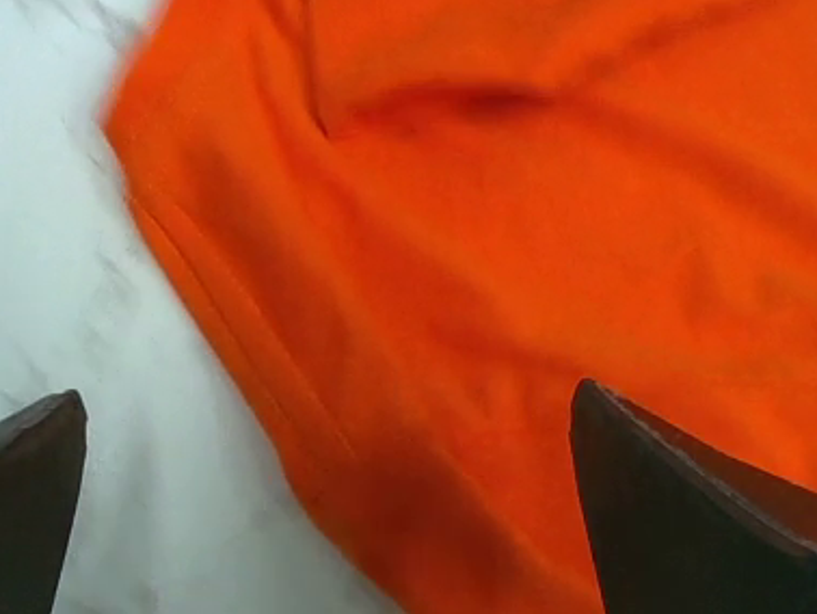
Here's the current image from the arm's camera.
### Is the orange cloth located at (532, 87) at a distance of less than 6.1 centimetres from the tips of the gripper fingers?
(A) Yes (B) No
B

